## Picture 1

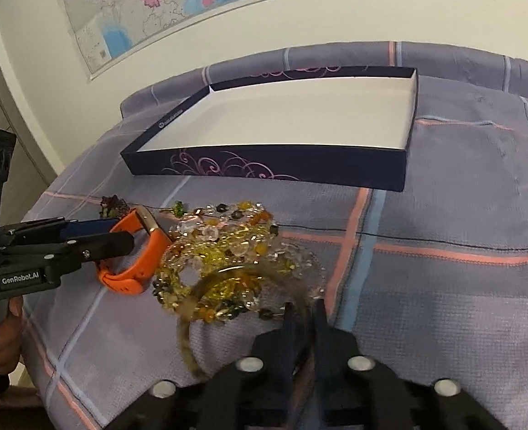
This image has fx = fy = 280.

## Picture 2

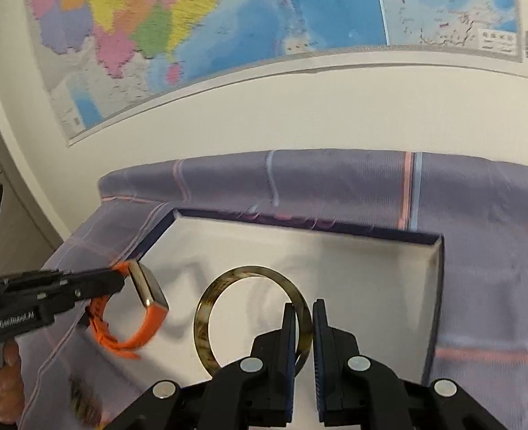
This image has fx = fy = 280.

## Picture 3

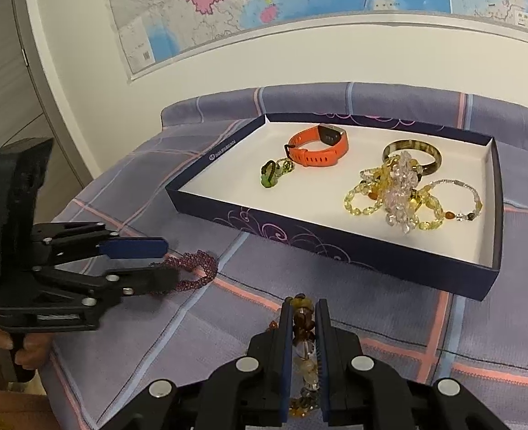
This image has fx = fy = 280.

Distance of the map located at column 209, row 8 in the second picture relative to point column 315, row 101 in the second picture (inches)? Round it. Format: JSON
{"answer_in": 7}

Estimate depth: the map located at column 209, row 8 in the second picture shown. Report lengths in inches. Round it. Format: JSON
{"answer_in": 10}

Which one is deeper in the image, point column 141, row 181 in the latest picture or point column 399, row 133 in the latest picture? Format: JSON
{"answer": "point column 141, row 181 in the latest picture"}

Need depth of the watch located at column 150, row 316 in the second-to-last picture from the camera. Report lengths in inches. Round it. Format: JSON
{"answer_in": 6}

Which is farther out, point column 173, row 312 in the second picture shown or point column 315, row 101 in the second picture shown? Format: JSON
{"answer": "point column 315, row 101 in the second picture shown"}

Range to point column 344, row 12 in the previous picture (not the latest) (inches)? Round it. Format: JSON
{"answer_in": 8}

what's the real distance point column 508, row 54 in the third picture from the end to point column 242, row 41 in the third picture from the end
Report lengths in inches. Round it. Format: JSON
{"answer_in": 17}

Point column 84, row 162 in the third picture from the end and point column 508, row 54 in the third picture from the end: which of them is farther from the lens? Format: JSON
{"answer": "point column 84, row 162 in the third picture from the end"}

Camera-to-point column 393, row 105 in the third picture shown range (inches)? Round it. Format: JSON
{"answer_in": 13}

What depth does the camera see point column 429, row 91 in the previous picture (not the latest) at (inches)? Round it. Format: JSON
{"answer_in": 8}

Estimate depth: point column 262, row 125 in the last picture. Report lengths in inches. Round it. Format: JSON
{"answer_in": 15}

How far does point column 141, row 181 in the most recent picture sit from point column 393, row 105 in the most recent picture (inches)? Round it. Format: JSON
{"answer_in": 15}

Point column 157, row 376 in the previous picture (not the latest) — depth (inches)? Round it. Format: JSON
{"answer_in": 8}

